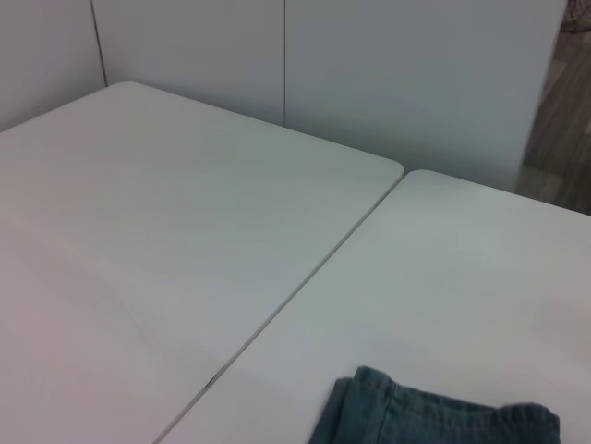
Prompt: Find the depth of the spot at (150, 80). Give it in mm.
Response: 1055 millimeters

Prompt: What's the depth of the spot at (441, 246) in this frame? Give it in mm.
Response: 676 millimeters

Prompt: Between the spot at (238, 79) and the spot at (483, 269), how far is it? Give it in mm.
Response: 535 millimeters

Prompt: i need the depth for the spot at (483, 269)
Give it in mm.
Response: 642 millimeters

Prompt: quick q: the spot at (525, 353) farther from cam than the spot at (291, 251)? Reply YES or NO.
Response: NO

Prompt: Which of the spot at (238, 79) and the spot at (252, 239) is at the greater distance from the camera?
Response: The spot at (238, 79)

Prompt: How far is the spot at (525, 353) located from the spot at (441, 246)? Give it in mm.
Response: 170 millimeters

